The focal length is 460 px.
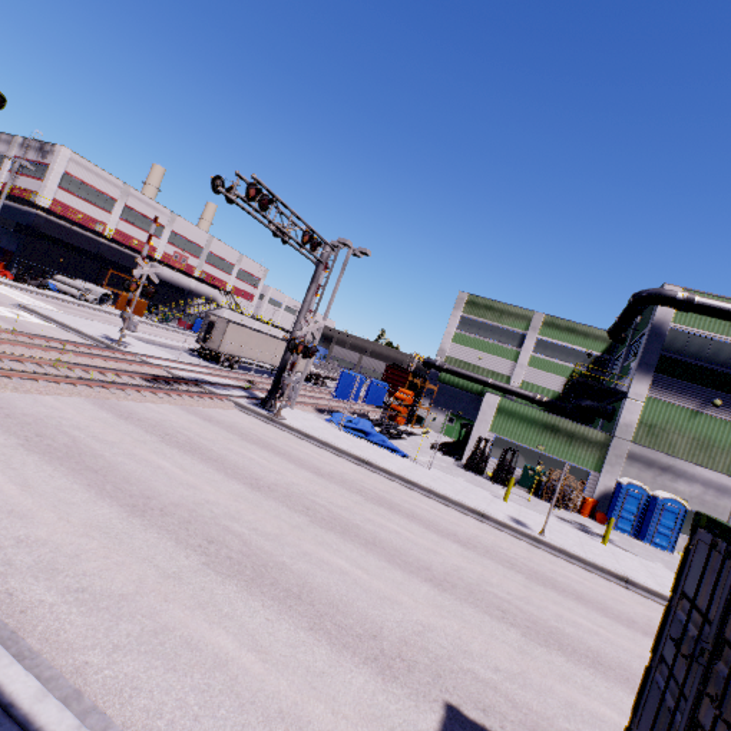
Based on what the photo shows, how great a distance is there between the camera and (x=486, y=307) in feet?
157

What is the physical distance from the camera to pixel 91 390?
15002mm

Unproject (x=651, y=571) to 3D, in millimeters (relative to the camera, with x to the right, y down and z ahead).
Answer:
(11147, 7976, 18167)

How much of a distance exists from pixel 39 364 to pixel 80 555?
11.8m

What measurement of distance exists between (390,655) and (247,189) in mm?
14421

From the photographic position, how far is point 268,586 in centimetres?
753

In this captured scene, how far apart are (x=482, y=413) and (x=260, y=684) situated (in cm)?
2719

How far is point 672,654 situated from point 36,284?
53.4 meters

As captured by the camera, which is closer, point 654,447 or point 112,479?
point 112,479

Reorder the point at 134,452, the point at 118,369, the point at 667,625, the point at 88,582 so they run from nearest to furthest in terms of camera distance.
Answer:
the point at 667,625 → the point at 88,582 → the point at 134,452 → the point at 118,369

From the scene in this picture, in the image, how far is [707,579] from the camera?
409 cm

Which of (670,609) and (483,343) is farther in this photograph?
(483,343)

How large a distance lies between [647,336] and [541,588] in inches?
861

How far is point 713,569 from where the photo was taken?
13.3 feet

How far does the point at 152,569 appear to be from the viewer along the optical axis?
22.4 feet

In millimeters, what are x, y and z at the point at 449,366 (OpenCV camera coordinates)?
(8634, -16, 47195)

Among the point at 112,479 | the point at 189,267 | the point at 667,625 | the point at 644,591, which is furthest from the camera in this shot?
the point at 189,267

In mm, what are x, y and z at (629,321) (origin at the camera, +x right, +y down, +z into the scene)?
(19032, -3205, 32837)

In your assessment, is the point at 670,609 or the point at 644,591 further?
the point at 644,591

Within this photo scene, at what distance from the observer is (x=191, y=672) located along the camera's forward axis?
206 inches

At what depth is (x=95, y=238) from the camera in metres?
55.3

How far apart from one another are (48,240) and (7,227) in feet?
12.1

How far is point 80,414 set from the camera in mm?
12524
